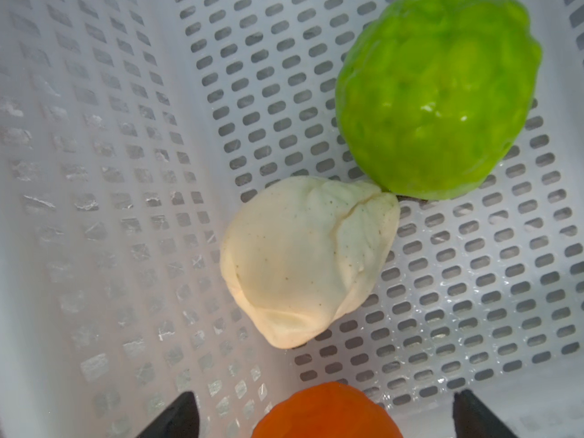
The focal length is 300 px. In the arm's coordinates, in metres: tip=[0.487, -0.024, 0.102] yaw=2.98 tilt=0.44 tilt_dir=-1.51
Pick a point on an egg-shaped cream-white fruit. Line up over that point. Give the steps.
Egg-shaped cream-white fruit: at (307, 241)
Where the gripper would land: (338, 320)
Offset right in the image ≈ -0.007 m
Offset up in the image ≈ 0.048 m
Image right, in the arm's axes = (cos(yaw), sin(yaw)) = (cos(2.98), sin(2.98)) = (-0.987, 0.161)
Image up, in the arm's axes = (-sin(yaw), cos(yaw)) = (-0.161, -0.987)
Move = offset right * image right + offset up * image up = -0.007 * (-0.987, 0.161) + 0.048 * (-0.161, -0.987) = (-0.001, -0.049) m
Goal = tip + move = (0.487, -0.024) + (-0.001, -0.049) = (0.486, -0.073) m
Length of the move = sqrt((-0.001)^2 + (-0.049)^2) = 0.049 m
Lined up before moving (within 0.02 m)? 0.049 >= 0.02, so no
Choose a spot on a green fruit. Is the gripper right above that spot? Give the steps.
Green fruit: at (435, 84)
Where the gripper would land: (338, 320)
Offset right in the image ≈ 0.035 m
Offset up in the image ≈ 0.094 m
Image right, in the arm's axes = (cos(yaw), sin(yaw)) = (cos(2.98), sin(2.98)) = (-0.987, 0.161)
Image up, in the arm's axes = (-sin(yaw), cos(yaw)) = (-0.161, -0.987)
Move = offset right * image right + offset up * image up = 0.035 * (-0.987, 0.161) + 0.094 * (-0.161, -0.987) = (-0.050, -0.087) m
Goal = tip + move = (0.487, -0.024) + (-0.050, -0.087) = (0.437, -0.111) m
Length of the move = sqrt((-0.050)^2 + (-0.087)^2) = 0.100 m
Lined up (within 0.02 m)? 0.100 >= 0.02, so no
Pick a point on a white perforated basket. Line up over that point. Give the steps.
White perforated basket: at (109, 103)
Where the gripper would land: (338, 320)
Offset right in the image ≈ -0.094 m
Offset up in the image ≈ 0.101 m
Image right, in the arm's axes = (cos(yaw), sin(yaw)) = (cos(2.98), sin(2.98)) = (-0.987, 0.161)
Image up, in the arm's axes = (-sin(yaw), cos(yaw)) = (-0.161, -0.987)
Move = offset right * image right + offset up * image up = -0.094 * (-0.987, 0.161) + 0.101 * (-0.161, -0.987) = (0.077, -0.115) m
Goal = tip + move = (0.487, -0.024) + (0.077, -0.115) = (0.564, -0.139) m
Length of the move = sqrt(0.077^2 + (-0.115)^2) = 0.138 m
Lined up before moving (within 0.02 m)? 0.138 >= 0.02, so no
